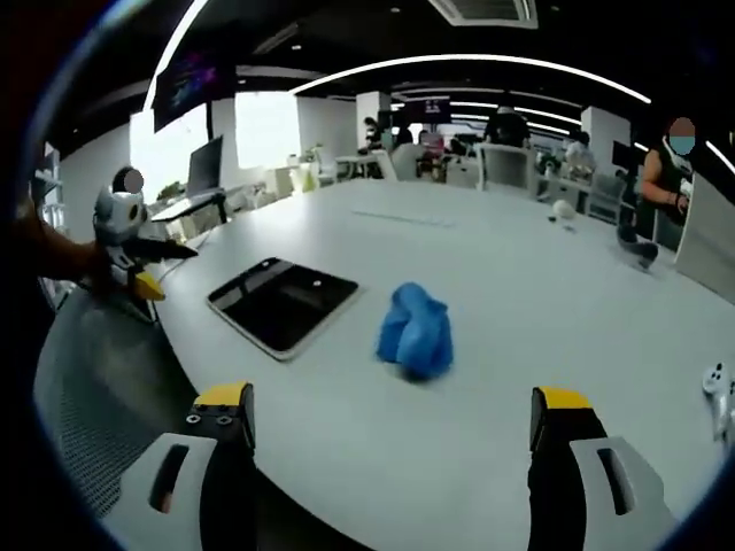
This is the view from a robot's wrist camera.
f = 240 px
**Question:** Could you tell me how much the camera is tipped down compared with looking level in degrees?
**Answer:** approximately 31°

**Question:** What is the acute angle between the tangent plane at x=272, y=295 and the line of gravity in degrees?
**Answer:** approximately 90°

